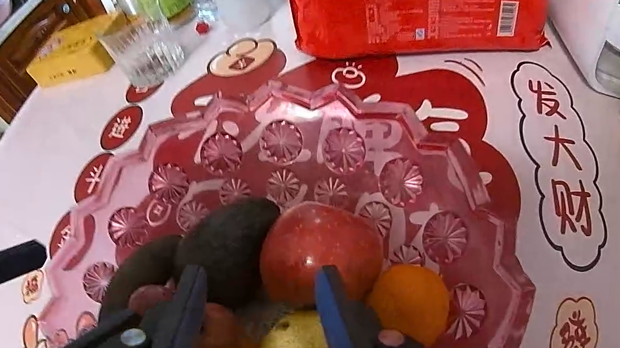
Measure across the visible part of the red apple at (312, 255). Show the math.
Actual size ≈ 6.3 cm
Edge pixels: (263, 243), (379, 273)
Apparent size = √((379 - 263)² + (273 - 243)²) = 120 px
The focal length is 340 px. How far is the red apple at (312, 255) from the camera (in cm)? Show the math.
Distance = focal length · actual size / apparent size = 340 · 6.3 / 120 = 17.9 cm
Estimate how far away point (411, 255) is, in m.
0.18
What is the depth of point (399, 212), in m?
0.19
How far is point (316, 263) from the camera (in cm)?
15.8
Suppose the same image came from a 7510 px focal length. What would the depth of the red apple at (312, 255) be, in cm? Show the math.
Distance = focal length · actual size / apparent size = 7510 · 6.3 / 120 = 394.3 cm
